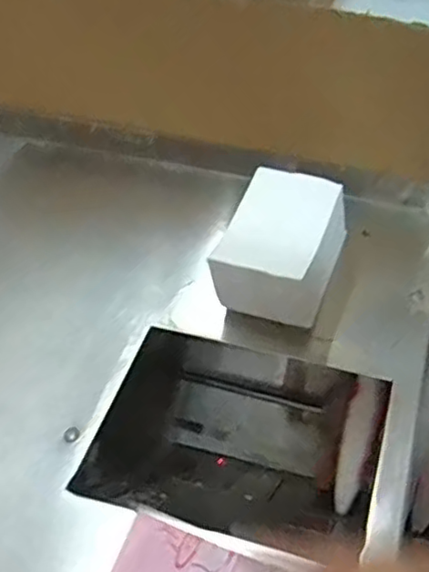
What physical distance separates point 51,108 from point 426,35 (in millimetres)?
344

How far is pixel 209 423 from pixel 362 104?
308mm

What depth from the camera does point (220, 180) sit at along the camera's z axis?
0.549 meters

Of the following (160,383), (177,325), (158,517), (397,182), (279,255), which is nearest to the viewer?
(158,517)

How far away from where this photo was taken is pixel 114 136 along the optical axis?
583 millimetres

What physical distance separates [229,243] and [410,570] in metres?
0.223

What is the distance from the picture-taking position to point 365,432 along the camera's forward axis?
1.530ft

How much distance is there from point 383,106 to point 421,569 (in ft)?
1.086

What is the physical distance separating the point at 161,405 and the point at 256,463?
0.323ft

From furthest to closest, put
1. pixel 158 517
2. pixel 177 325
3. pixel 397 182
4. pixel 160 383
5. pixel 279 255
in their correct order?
1. pixel 160 383
2. pixel 397 182
3. pixel 177 325
4. pixel 279 255
5. pixel 158 517

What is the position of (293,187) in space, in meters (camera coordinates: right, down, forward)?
(0.058, -0.073, 0.458)

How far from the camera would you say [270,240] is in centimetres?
42.2

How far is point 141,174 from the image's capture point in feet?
1.884

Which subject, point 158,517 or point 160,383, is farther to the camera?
point 160,383

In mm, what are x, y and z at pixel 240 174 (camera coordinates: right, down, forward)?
(22, -97, 543)

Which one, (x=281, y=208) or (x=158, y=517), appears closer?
(x=158, y=517)

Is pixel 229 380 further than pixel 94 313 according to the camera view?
Yes

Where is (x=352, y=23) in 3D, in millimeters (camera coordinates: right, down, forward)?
(97, -187, 434)

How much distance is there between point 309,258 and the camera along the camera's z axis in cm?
41.3

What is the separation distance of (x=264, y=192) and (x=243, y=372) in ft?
0.632

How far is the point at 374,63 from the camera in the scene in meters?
0.448

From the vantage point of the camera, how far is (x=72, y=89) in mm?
568

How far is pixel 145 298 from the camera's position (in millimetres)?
482
